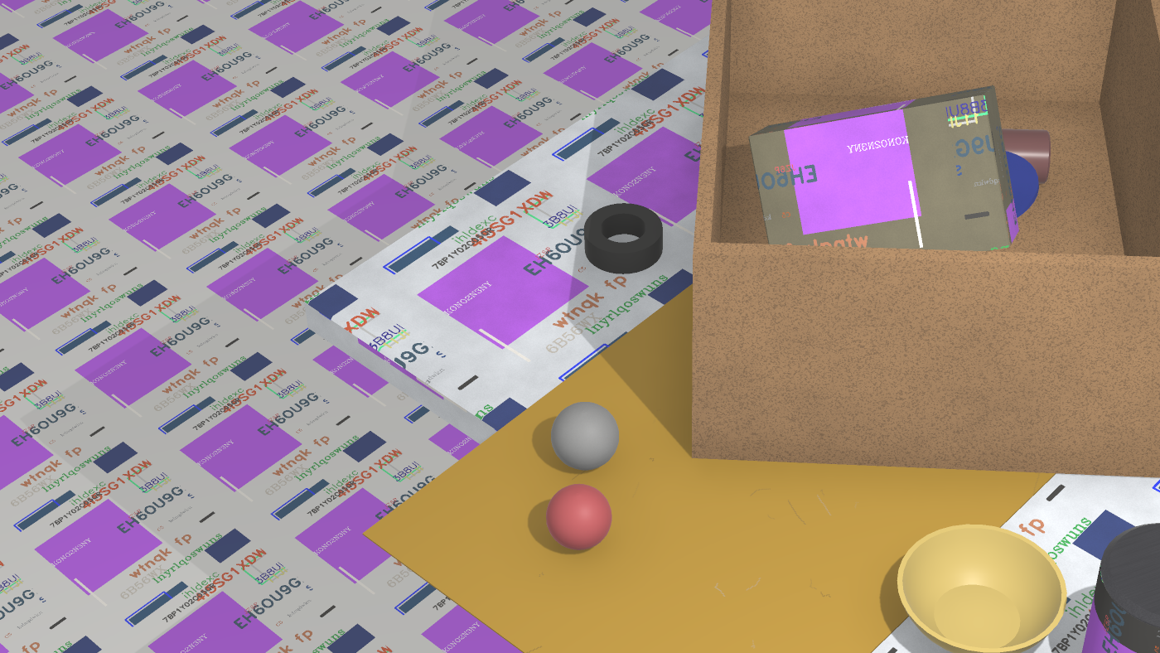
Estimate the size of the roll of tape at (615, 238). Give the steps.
Actual span ≈ 5.4 cm
Edges: (584, 238), (662, 238)
Apparent span = 662 - 584 = 78 px
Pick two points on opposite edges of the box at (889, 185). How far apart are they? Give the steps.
Actual span ≈ 15.9 cm
Edges: (762, 208), (1008, 165)
Apparent span = sqrt((1008 - 762)^2 + (208 - 165)^2) = 250 px
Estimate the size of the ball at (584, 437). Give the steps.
Actual span ≈ 4.2 cm
Edges: (584, 402), (584, 469)
Apparent span = 469 - 402 = 67 px
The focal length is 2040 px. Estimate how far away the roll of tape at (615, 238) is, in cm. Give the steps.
Depth = focal length * actual span / apparent span = 2040 * 5.4 / 78 = 141.2 cm
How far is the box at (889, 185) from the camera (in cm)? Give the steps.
Depth = focal length * actual span / apparent span = 2040 * 15.9 / 250 = 129.7 cm
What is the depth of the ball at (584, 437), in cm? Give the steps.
Depth = focal length * actual span / apparent span = 2040 * 4.2 / 67 = 127.9 cm
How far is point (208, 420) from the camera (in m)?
2.19
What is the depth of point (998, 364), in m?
1.21
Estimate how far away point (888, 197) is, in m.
1.30
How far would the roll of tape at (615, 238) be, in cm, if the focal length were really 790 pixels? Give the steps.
Depth = focal length * actual span / apparent span = 790 * 5.4 / 78 = 54.7 cm
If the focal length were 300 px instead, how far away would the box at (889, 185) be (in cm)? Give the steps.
Depth = focal length * actual span / apparent span = 300 * 15.9 / 250 = 19.1 cm
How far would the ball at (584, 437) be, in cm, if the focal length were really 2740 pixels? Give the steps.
Depth = focal length * actual span / apparent span = 2740 * 4.2 / 67 = 171.8 cm
